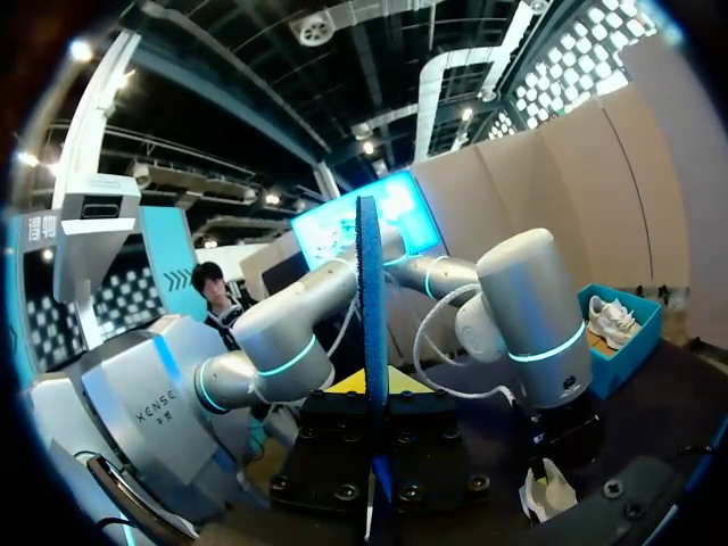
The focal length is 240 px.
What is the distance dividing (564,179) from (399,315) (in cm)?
220.1

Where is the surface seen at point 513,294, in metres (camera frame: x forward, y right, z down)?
(0.196, 0.123, 0.013)

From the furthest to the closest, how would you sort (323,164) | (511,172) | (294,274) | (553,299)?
1. (323,164)
2. (294,274)
3. (511,172)
4. (553,299)

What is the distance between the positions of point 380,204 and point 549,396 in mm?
1773

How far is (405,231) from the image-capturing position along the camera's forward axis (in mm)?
1840

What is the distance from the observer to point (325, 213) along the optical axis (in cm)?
181.7

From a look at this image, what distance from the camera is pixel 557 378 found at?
180 mm

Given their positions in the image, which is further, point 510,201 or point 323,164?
point 323,164

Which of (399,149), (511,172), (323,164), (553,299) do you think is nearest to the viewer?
(553,299)

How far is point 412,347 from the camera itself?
2.356m

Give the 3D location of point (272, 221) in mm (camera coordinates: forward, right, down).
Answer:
(6005, -2977, -1611)

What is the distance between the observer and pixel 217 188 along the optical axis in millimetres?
4043

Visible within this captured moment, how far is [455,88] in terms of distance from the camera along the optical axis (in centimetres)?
401.0

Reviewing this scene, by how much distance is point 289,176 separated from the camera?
525.6cm

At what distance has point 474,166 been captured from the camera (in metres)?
1.844

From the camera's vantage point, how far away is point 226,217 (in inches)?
196.38

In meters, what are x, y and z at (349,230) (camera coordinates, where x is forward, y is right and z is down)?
(1.837, -0.239, -0.385)

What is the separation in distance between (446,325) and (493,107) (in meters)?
5.621

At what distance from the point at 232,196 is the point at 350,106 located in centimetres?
343.2

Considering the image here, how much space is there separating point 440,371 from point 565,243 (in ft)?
6.355

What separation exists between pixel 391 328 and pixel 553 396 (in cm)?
219.9

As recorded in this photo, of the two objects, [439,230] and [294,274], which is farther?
[294,274]

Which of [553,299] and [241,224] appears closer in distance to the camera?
[553,299]
